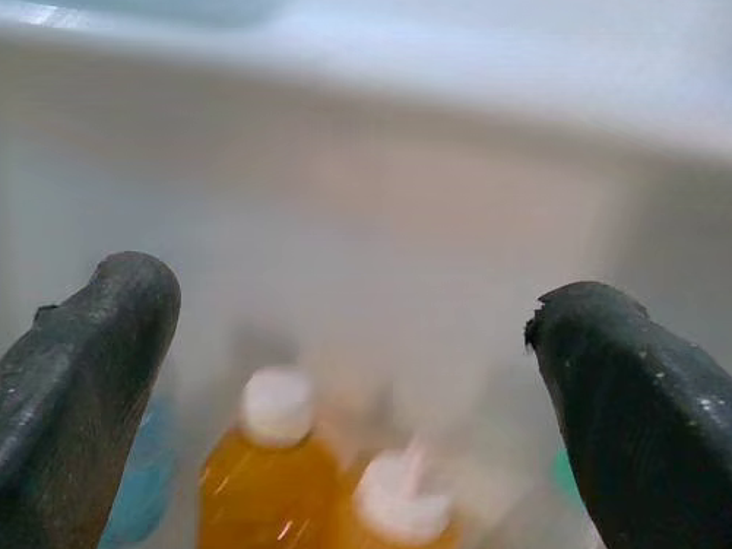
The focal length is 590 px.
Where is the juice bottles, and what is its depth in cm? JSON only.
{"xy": [263, 495], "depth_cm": 23.9}
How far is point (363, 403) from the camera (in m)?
0.26
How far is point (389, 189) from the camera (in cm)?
21.5
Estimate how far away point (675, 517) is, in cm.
6.6
